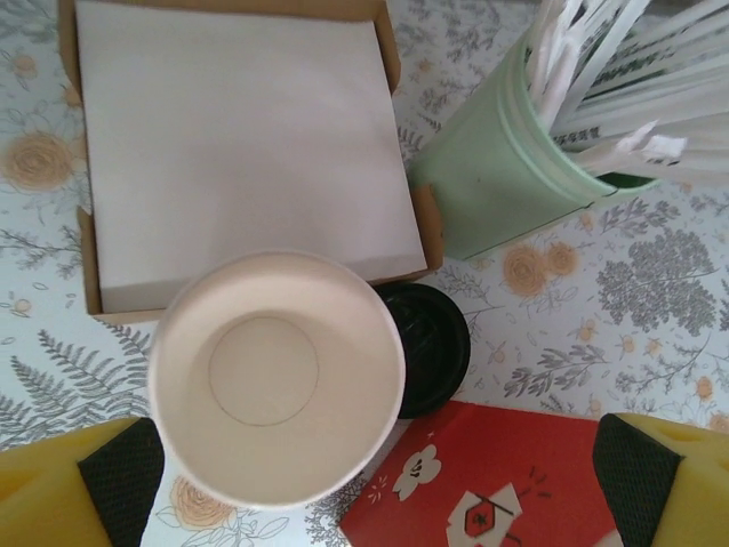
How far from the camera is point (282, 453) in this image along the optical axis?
0.195 meters

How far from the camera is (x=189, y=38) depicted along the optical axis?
29.6 centimetres

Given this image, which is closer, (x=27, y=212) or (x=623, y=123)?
(x=623, y=123)

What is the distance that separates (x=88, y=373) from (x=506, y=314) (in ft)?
0.992

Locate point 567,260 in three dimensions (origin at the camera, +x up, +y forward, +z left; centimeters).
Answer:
(1.1, 39.4, -18.1)

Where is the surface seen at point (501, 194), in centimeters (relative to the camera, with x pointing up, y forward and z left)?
(4.6, 26.0, -8.0)

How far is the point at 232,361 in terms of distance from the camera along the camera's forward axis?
0.811ft

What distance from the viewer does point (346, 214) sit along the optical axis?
0.298m

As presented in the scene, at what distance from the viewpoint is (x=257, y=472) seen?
0.167m

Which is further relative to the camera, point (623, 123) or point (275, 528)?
point (275, 528)

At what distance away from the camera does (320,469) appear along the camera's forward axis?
16.6 cm

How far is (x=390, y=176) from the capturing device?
0.315 metres

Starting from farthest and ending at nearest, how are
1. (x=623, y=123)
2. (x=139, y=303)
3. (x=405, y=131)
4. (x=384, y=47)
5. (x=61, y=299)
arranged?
(x=405, y=131) → (x=384, y=47) → (x=61, y=299) → (x=139, y=303) → (x=623, y=123)

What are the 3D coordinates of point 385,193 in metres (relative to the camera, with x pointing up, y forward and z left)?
(0.056, 0.310, -0.015)

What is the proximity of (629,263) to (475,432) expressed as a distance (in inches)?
10.67

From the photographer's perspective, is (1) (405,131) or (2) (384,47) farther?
(1) (405,131)

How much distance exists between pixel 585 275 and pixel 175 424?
364mm

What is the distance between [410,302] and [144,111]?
21.0cm

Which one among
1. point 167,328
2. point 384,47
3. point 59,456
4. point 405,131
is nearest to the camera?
point 59,456

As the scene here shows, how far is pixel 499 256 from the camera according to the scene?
375 mm

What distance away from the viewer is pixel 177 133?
0.280 meters

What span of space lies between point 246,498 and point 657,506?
0.117 metres

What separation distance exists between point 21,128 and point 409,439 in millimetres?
329
